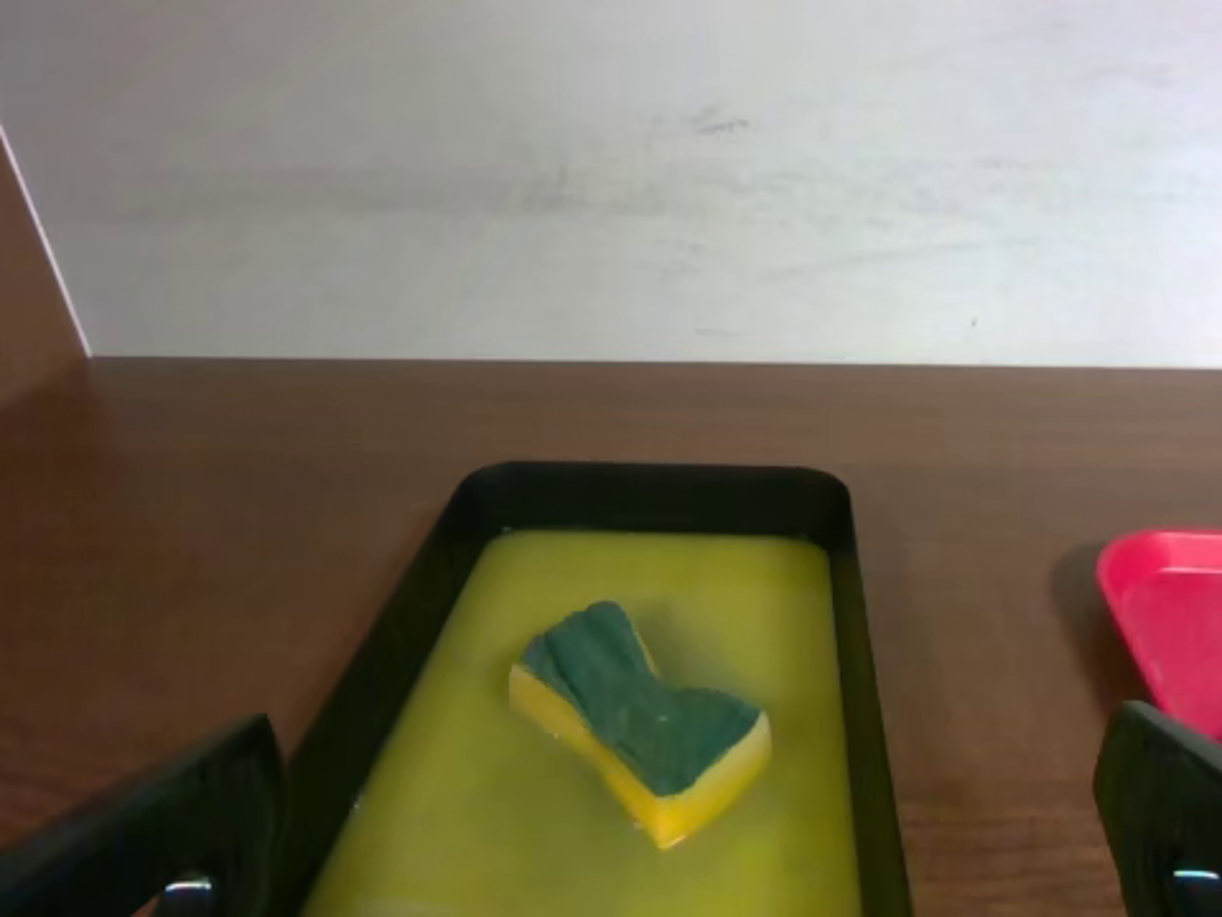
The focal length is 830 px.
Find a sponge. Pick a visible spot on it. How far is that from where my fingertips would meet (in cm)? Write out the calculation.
Where the fingertips would meet: pixel (690, 753), depth ≈ 9.5 cm
Sponge: pixel (670, 739), depth ≈ 27.7 cm
Forward = object depth - fingertip depth = 27.7 - 9.5 = 18.2 cm
Right of the fingertips ≈ -0.8 cm
Down from the fingertips ≈ 6.0 cm
Total distance = √(forward² + right² + down²) = √(18.2² + (-0.8)² + 6.0²) = 19.2 cm
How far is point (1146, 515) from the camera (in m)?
0.441
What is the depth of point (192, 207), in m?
0.608
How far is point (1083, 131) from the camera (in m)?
0.532
